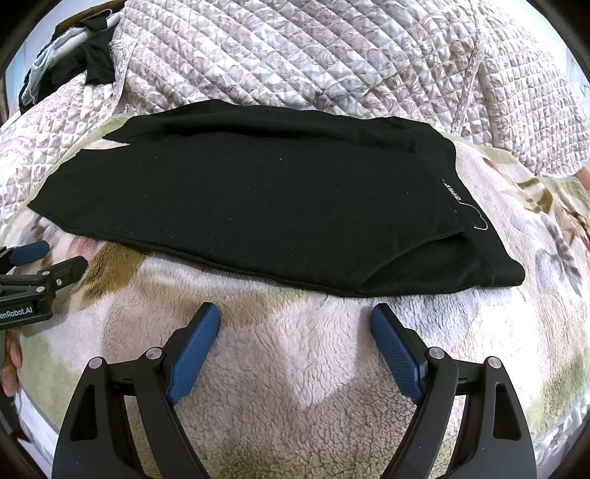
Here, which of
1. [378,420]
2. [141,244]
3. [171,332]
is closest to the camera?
[378,420]

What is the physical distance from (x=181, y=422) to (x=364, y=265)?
12.3 centimetres

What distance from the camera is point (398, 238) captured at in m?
0.135

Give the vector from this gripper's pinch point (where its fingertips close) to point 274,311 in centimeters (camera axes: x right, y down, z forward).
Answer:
(-1.1, -0.4, -1.7)

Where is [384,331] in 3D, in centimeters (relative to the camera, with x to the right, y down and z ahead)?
(4.1, 3.8, 9.2)

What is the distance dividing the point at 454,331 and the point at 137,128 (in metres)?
0.490

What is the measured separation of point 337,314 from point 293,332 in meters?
0.024

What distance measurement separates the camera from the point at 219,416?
0.076 m

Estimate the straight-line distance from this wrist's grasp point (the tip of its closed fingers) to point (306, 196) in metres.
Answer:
0.082

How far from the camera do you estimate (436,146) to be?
0.777 ft

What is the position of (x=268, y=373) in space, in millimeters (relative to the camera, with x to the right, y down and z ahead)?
(-11, 57, 91)

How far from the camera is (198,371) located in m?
0.079

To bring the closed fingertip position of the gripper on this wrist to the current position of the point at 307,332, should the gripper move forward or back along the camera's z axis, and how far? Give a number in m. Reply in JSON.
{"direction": "back", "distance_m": 0.025}

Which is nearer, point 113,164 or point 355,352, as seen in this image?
point 355,352

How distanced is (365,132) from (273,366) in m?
0.263

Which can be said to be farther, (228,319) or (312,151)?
(312,151)

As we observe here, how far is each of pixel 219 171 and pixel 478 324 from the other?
233 millimetres

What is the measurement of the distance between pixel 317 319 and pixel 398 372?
0.048 m

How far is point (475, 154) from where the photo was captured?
25.5 cm

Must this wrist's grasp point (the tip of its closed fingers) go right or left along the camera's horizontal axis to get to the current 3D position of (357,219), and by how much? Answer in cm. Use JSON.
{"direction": "right", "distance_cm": 4.1}

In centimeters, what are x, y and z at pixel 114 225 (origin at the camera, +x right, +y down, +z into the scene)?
(-14.3, -1.8, 14.0)

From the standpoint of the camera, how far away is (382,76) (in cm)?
29.5

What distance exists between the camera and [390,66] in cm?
27.4

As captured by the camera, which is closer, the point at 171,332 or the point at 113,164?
the point at 171,332

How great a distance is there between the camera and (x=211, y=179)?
17.9 centimetres

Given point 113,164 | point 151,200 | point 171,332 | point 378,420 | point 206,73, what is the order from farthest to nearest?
point 206,73, point 113,164, point 151,200, point 171,332, point 378,420

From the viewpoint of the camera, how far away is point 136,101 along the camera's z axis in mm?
351
